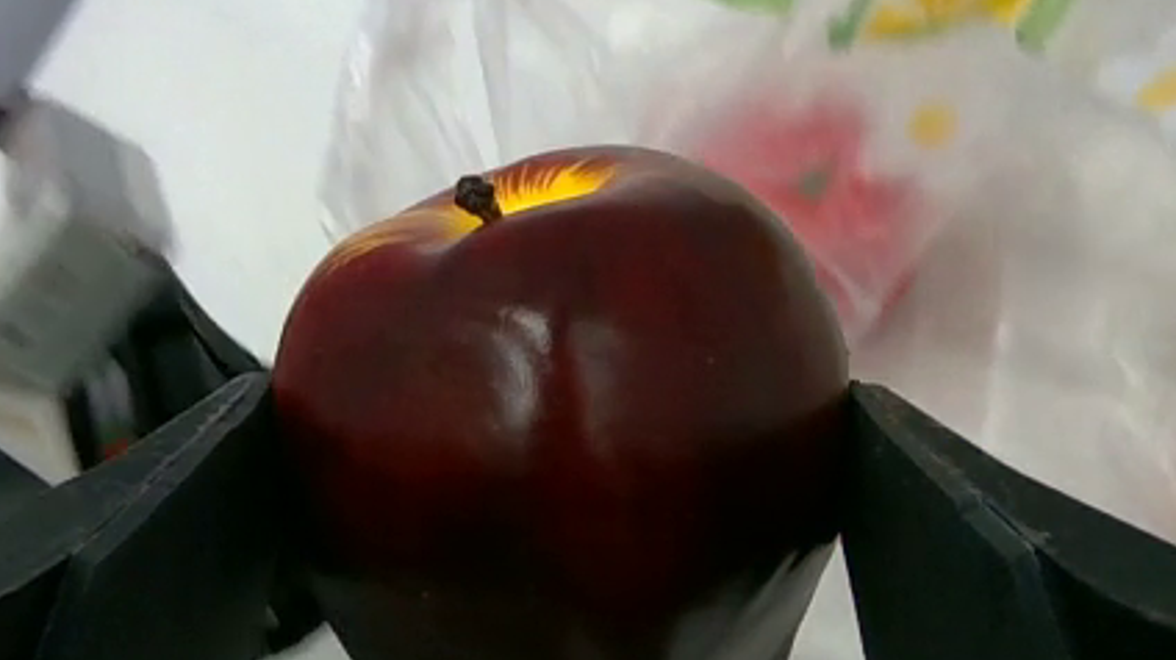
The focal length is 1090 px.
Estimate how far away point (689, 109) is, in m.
0.400
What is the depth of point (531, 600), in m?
0.114
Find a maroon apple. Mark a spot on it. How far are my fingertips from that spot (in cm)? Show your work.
Where the fingertips would meet: at (576, 416), depth: about 14.9 cm
Maroon apple: at (572, 339), depth: about 10.9 cm
Ahead = object depth - fingertip depth = 10.9 - 14.9 = -4.0 cm
Right of the fingertips: about 0.0 cm
Down from the fingertips: about -1.3 cm
Straight-line distance = sqrt(ahead^2 + right^2 + down^2) = sqrt((-4.0)^2 + 0.0^2 + (-1.3)^2) = 4.2 cm
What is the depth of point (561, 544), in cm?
10.9
